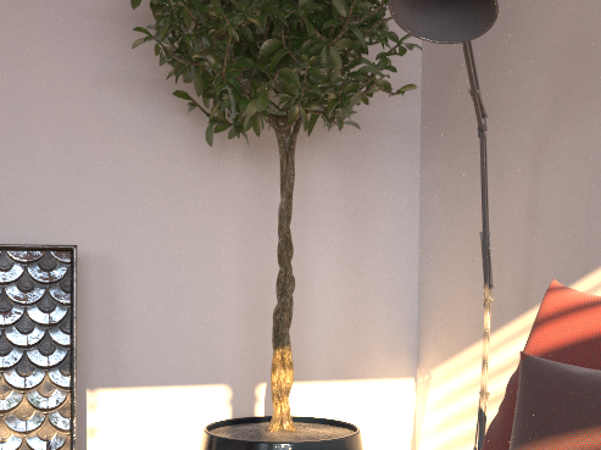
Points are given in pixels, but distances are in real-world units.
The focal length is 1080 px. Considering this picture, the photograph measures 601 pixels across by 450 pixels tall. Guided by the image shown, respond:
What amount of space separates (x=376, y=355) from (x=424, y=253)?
1.15ft

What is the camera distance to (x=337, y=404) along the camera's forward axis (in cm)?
327

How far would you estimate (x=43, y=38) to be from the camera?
9.85 ft

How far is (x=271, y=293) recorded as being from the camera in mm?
3205

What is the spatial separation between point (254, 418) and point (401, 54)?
3.54 ft

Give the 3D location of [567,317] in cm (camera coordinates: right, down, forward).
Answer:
(40, 14, 159)

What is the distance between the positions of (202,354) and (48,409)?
1.68 feet

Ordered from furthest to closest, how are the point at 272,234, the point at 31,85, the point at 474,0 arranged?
the point at 272,234
the point at 31,85
the point at 474,0

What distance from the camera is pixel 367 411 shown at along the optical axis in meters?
3.30

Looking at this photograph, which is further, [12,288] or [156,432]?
[156,432]

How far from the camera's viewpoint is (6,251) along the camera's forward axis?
280 centimetres

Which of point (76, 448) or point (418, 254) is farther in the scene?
point (418, 254)

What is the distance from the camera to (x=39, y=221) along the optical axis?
2990 mm

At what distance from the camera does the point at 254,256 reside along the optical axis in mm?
3189

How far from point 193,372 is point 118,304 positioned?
29cm

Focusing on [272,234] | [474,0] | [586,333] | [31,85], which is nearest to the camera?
[586,333]

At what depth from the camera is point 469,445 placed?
3019 millimetres

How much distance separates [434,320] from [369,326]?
0.66ft

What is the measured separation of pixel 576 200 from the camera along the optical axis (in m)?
2.54

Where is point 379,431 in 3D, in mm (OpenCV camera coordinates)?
(245, 634, 3314)

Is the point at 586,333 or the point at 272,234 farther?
the point at 272,234

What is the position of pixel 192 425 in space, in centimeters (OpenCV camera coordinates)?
(-31, 58, 312)

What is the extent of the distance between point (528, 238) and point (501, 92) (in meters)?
0.42
